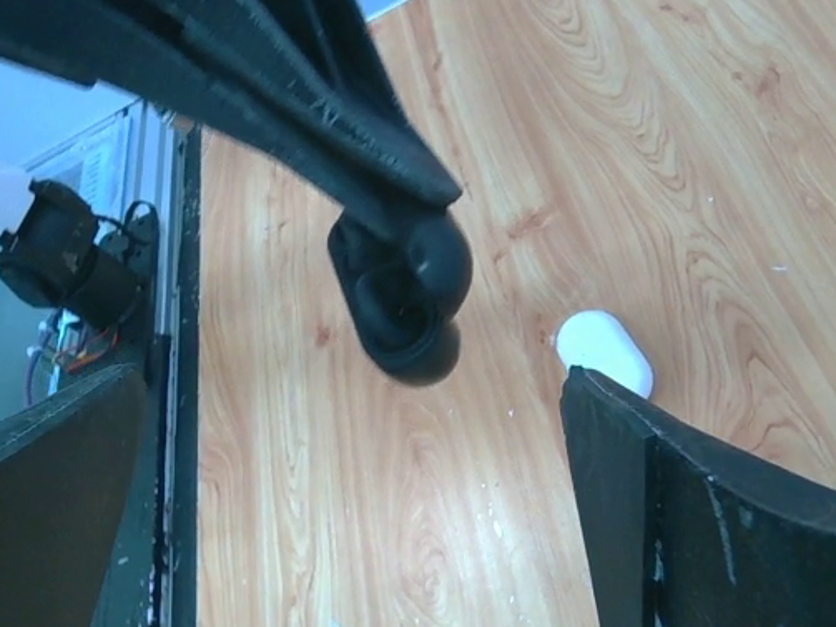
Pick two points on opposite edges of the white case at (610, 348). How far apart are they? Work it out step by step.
Actual size ≈ 5.5 cm
Endpoints: (559, 329), (651, 364)
Apparent size = √((651 − 559)² + (364 − 329)²) = 98 px
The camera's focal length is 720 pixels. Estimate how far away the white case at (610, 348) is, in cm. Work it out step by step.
Distance from the camera = focal length × actual size ÷ apparent size = 720 × 5.5 ÷ 98 = 40.4 cm
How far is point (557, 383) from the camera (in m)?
0.434
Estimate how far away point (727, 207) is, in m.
0.441
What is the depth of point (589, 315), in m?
0.423
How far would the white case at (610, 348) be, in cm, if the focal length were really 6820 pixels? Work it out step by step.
Distance from the camera = focal length × actual size ÷ apparent size = 6820 × 5.5 ÷ 98 = 382.8 cm
